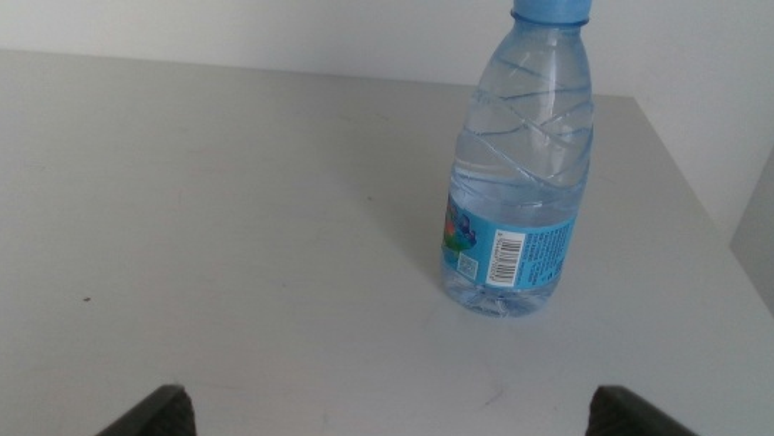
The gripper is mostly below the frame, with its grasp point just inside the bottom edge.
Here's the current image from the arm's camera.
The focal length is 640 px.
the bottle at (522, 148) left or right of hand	right
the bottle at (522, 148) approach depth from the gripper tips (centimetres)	18.1
